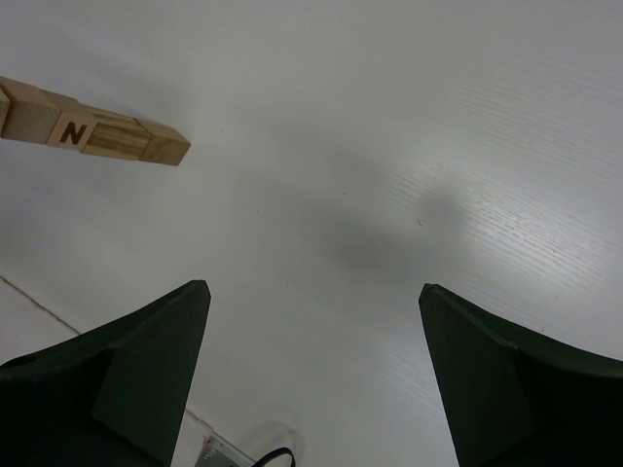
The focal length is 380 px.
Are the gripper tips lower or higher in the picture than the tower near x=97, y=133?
Lower
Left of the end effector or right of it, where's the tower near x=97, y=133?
left
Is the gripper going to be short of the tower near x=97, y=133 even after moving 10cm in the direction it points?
Yes
